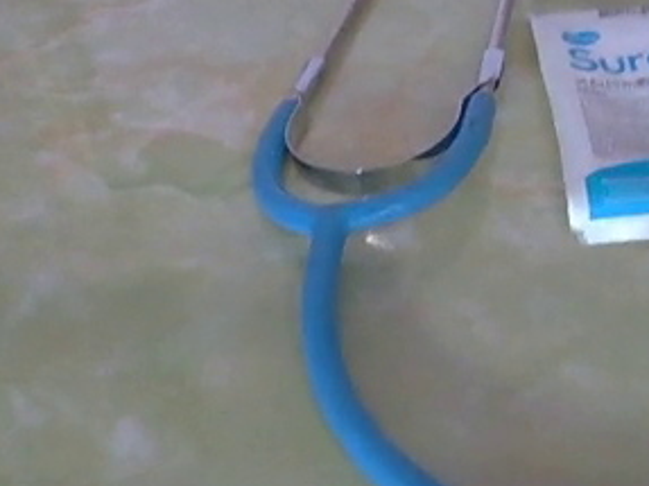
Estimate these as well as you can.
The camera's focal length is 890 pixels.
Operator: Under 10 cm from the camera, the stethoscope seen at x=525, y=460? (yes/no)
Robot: No.
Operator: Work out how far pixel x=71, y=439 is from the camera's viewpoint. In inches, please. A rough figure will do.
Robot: 8 in.
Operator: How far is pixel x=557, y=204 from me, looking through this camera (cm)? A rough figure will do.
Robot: 24 cm.
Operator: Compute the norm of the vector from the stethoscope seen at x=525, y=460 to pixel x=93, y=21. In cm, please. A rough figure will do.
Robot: 24 cm.
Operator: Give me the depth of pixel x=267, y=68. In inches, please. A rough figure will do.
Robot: 12 in.
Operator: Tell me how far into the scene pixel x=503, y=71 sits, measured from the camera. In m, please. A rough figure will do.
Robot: 0.28 m.
